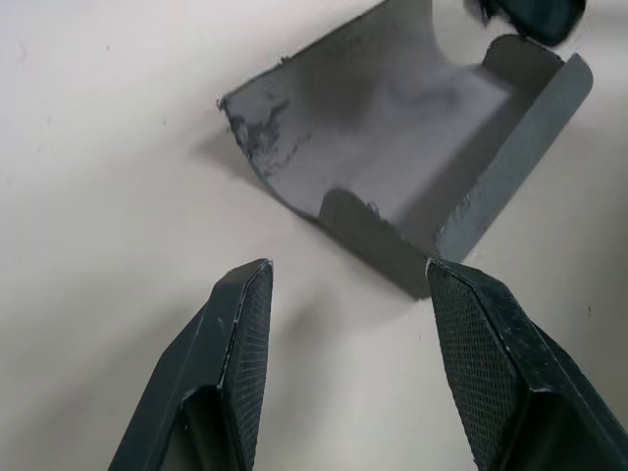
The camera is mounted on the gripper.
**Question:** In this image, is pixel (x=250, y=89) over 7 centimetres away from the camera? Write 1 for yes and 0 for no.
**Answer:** 1

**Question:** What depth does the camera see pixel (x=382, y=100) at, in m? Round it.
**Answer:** 0.21 metres

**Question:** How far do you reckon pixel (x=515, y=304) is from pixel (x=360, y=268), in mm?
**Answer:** 88 millimetres

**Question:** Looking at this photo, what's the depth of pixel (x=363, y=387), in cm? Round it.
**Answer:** 13 centimetres

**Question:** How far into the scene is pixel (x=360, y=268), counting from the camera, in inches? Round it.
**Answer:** 6 inches

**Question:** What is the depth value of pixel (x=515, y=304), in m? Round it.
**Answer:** 0.07 metres

